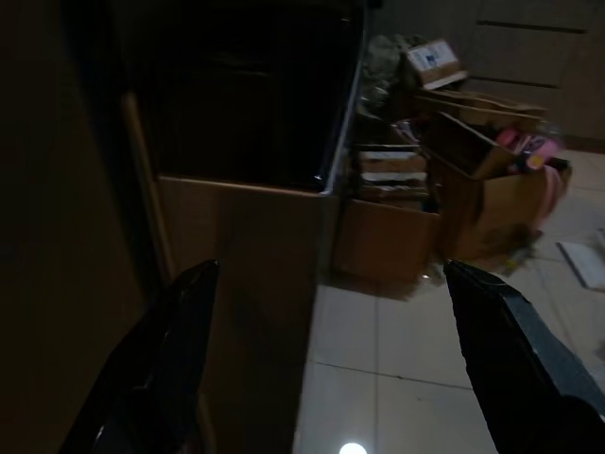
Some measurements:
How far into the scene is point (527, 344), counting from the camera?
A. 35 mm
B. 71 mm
B

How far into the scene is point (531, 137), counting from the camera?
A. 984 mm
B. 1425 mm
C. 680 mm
A

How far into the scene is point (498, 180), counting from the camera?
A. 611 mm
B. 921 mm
B

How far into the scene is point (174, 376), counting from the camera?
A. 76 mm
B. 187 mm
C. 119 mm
A

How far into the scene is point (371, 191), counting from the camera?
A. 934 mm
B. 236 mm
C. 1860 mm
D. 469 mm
A

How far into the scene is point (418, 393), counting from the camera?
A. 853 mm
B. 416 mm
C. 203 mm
A

